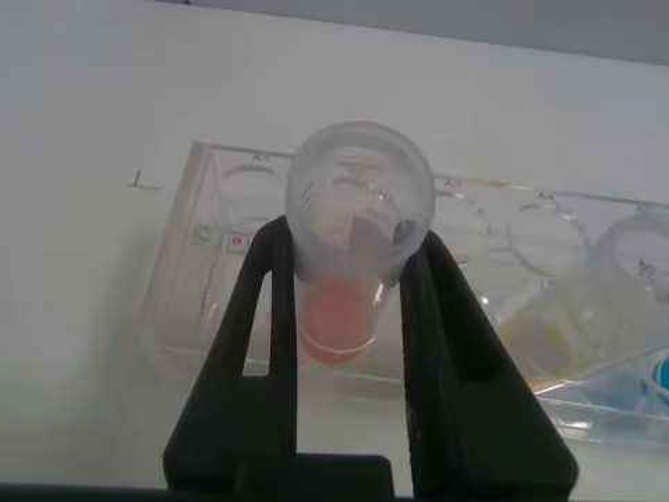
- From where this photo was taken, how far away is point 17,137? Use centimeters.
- about 25.8 centimeters
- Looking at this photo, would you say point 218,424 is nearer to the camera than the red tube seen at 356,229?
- yes
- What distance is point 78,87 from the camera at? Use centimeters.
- about 28.0 centimeters
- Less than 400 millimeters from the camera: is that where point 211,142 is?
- yes
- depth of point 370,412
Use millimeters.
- about 203 millimeters
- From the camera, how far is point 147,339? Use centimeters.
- about 21.0 centimeters
